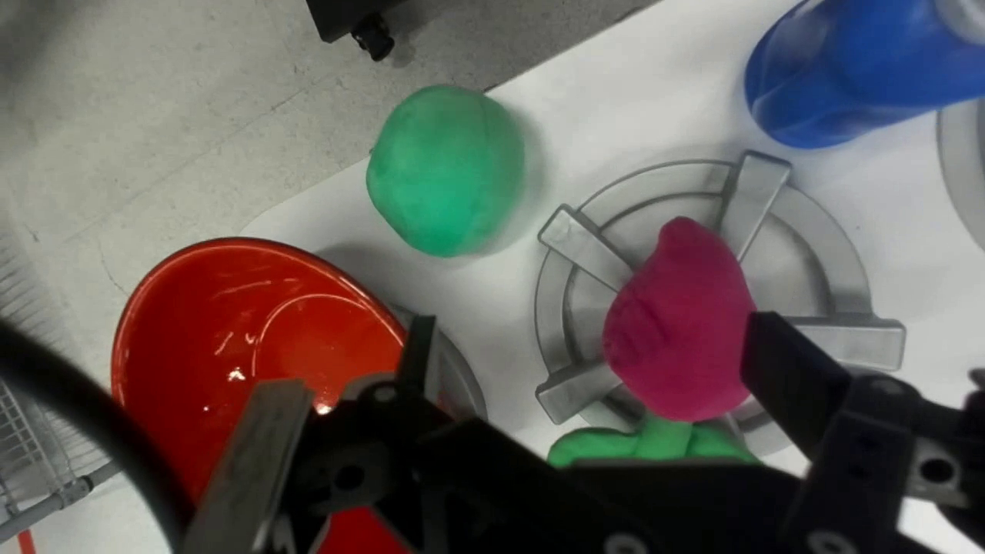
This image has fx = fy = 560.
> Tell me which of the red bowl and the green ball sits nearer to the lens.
the green ball
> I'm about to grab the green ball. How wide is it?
2.3 inches
